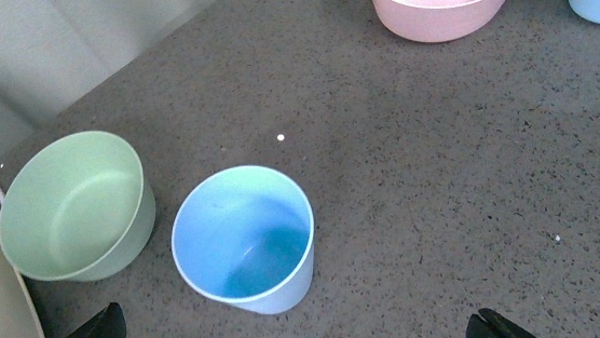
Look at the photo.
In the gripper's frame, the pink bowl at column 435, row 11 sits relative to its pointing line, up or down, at 0.053 meters up.
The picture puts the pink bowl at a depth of 0.302 meters.
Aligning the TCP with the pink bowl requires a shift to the right.
